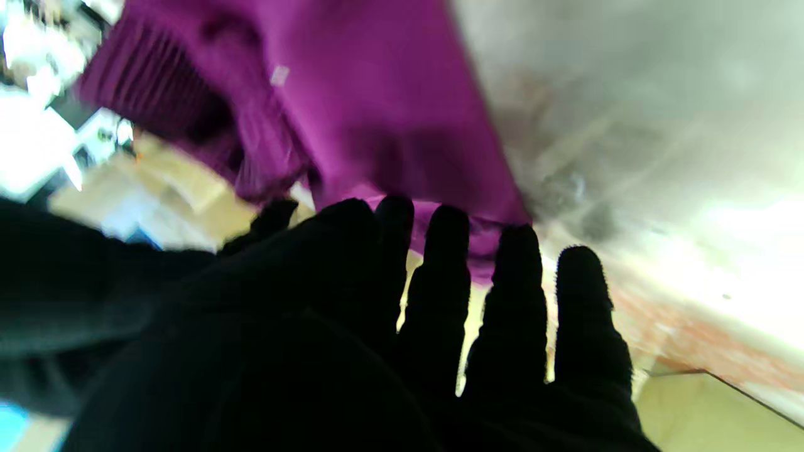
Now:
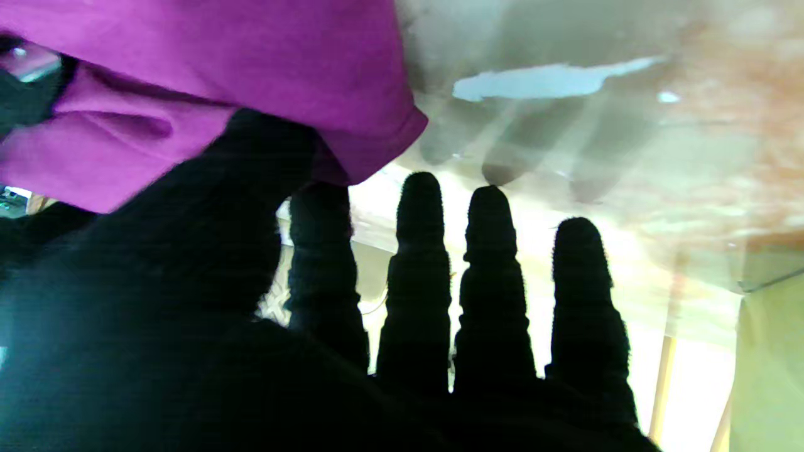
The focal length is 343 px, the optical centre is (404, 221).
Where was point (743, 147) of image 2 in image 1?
[632, 323]
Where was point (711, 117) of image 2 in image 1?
[619, 310]
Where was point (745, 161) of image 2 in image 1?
[634, 327]
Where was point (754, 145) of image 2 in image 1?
[635, 325]
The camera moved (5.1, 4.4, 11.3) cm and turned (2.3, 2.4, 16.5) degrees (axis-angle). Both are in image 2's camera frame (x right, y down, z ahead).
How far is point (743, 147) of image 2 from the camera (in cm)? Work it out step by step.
In image 1: (632, 323)
Lens distortion: small
Without the rotation = (632, 323) rotated by (-2.3, -2.4, -16.5) degrees = (635, 269)
Parallax in y = 269 - 147 = 122 px
Pixels from centre = 269 - 221 = 48 px
Depth = (focal length * move down - pixels from centre * move ahead) / parallax = (343 * 4.4 - 48 * 11.3) / 122 = (1509.2 - 542.4) / 122 = 966.8 / 122 = 7.9 cm
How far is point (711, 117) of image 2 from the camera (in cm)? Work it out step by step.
In image 1: (619, 310)
Lens distortion: small
Without the rotation = (619, 310) rotated by (-2.3, -2.4, -16.5) degrees = (619, 260)
Parallax in y = 260 - 117 = 143 px
Pixels from centre = 260 - 221 = 39 px
Depth = (focal length * move down - pixels from centre * move ahead) / parallax = (343 * 4.4 - 39 * 11.3) / 143 = (1509.2 - 440.7) / 143 = 1068.5 / 143 = 7.5 cm
